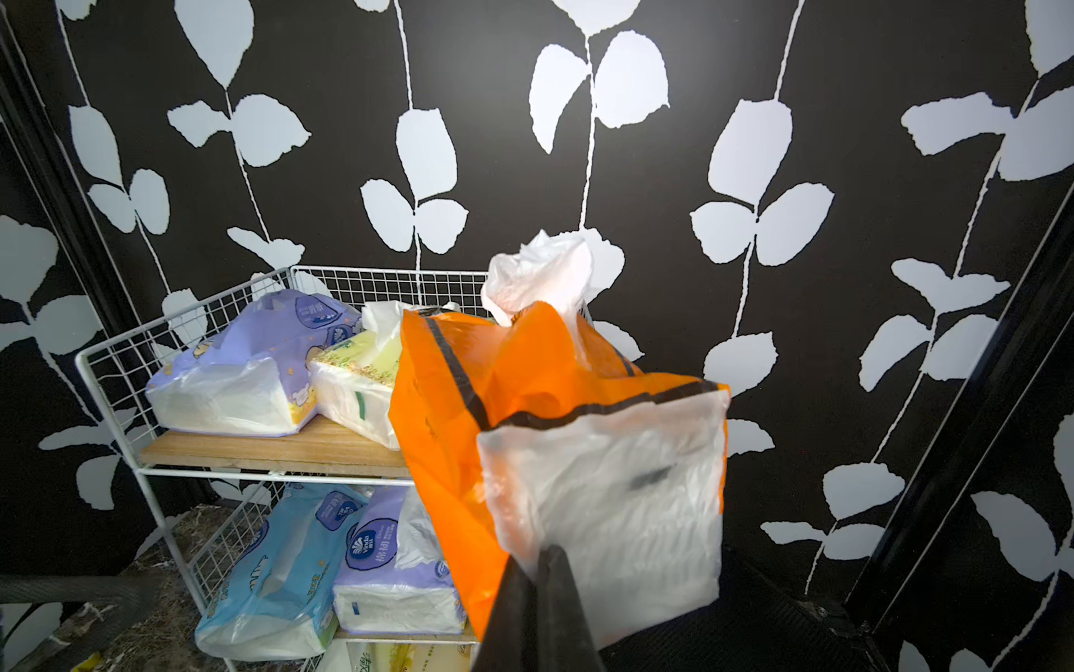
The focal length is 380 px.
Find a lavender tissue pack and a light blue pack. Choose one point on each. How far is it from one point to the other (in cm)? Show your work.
Lavender tissue pack: at (232, 386), depth ~ 23.4 cm
Light blue pack: at (270, 619), depth ~ 27.1 cm
Offset in the image plane ~ 16.1 cm
Depth offset = 27.1 - 23.4 = 3.7 cm
Total distance = sqrt(offset in the image plane**2 + depth offset**2) = sqrt(16.1**2 + 3.7**2) = 16.5 cm
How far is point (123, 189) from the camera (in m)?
0.527
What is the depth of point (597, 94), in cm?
39.1
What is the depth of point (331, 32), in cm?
40.9
